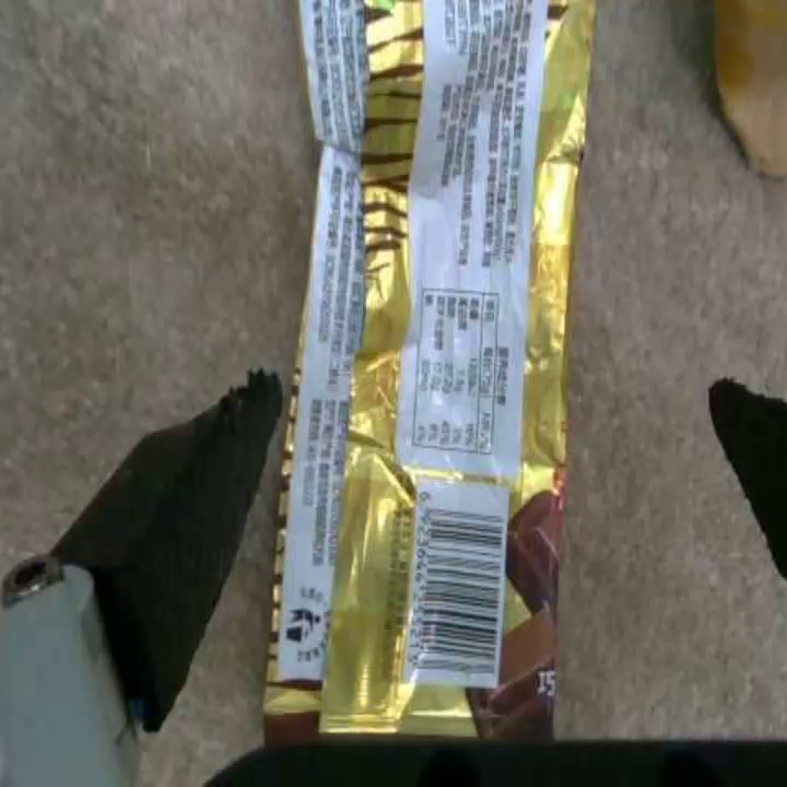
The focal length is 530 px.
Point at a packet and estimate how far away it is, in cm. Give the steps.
Location: (442, 605)
Opposite edges: (356, 360), (565, 372)
Apparent size = √((565 - 356)² + (372 - 360)²) = 209 px
Physical size ≈ 5.6 cm
Distance from the camera = focal length × physical size / apparent size = 530 × 5.6 / 209 = 14.2 cm
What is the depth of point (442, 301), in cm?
14.5
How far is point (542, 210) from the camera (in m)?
0.14
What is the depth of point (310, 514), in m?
0.14
